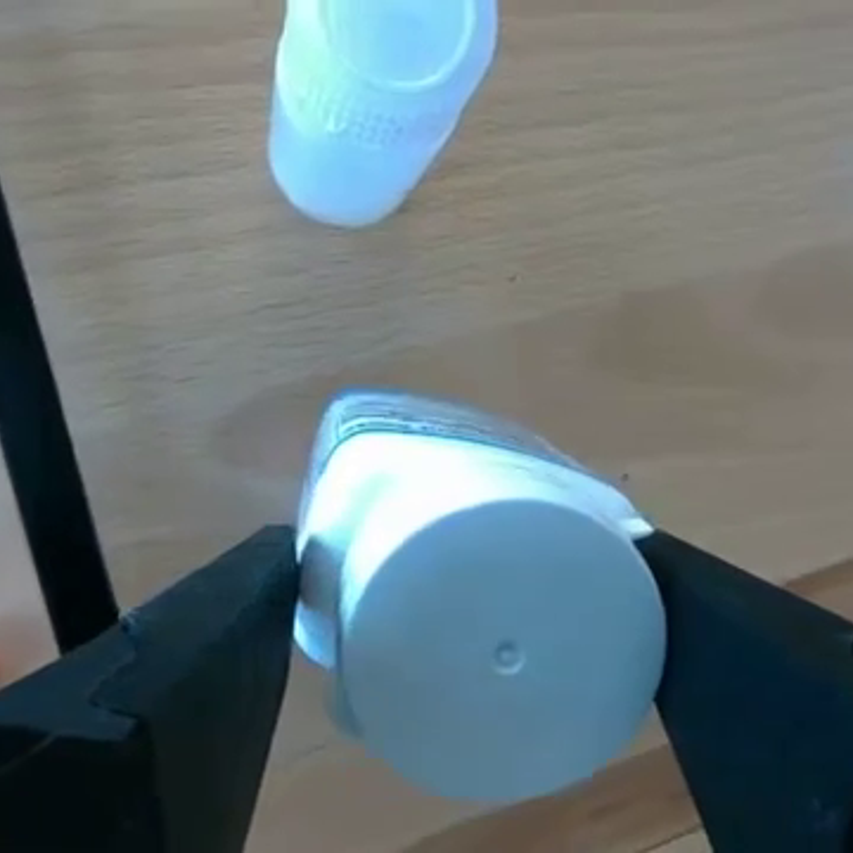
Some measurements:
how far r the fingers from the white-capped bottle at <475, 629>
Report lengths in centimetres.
2.9 cm
